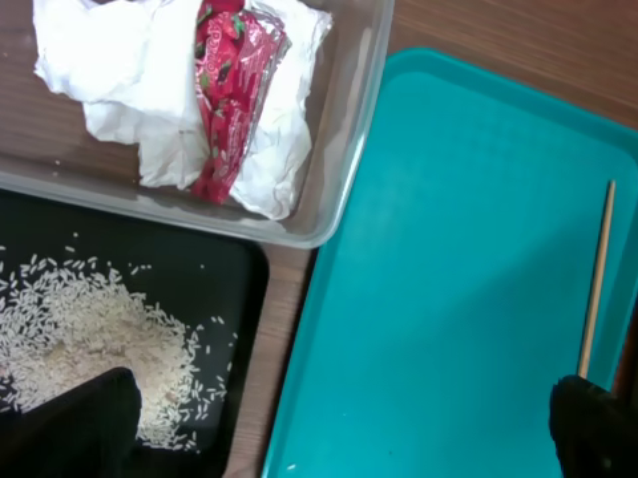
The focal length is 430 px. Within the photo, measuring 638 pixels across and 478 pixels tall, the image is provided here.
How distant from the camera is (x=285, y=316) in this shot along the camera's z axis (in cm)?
34.6

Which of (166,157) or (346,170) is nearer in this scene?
(346,170)

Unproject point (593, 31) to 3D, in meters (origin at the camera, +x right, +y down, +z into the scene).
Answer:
(0.251, -0.190, 0.375)

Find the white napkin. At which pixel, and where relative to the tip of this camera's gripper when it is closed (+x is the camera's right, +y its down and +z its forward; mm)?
[120, 80], offset (-138, -141, 203)

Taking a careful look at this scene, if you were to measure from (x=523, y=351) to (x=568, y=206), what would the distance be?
139 mm

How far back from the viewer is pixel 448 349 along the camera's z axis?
37.0cm

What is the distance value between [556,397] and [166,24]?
0.31 meters

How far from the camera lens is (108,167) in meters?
0.31

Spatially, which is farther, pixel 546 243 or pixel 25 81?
pixel 546 243

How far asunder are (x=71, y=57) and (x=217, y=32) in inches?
3.90

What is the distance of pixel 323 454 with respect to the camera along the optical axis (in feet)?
1.18

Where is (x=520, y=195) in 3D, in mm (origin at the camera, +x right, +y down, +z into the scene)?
(179, -38, 371)

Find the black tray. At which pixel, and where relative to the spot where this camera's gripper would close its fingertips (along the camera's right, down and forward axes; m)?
[226, 278], offset (-0.075, -0.004, 0.239)

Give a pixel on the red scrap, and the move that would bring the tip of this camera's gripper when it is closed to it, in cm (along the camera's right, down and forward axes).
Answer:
[229, 92], offset (-6.4, -13.1, 19.4)

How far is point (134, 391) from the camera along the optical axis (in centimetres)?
9.7

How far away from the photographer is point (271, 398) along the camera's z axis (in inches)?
13.76

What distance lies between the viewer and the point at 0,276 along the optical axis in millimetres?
306

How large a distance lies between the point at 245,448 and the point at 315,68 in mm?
305

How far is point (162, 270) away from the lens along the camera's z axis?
325mm
